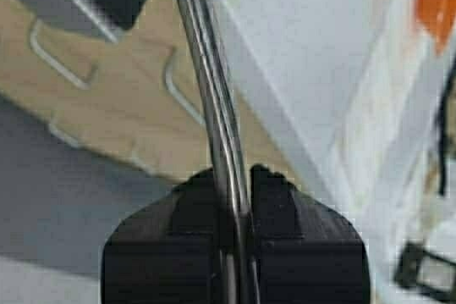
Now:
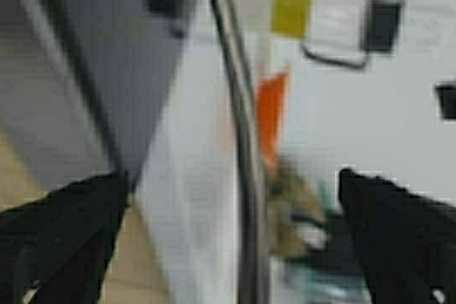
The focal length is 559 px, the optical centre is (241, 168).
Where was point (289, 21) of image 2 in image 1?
out of view
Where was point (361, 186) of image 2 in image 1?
on the gripper
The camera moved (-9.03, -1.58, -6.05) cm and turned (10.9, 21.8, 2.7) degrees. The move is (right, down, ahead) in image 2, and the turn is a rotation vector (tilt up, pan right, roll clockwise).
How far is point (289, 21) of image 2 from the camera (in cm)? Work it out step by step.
Match in image 1: out of view, so can't triangulate
Depth: about 86.6 cm
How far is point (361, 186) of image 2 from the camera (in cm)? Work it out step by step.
Match in image 1: it moves with the camera, so can't triangulate
Depth: about 11.6 cm
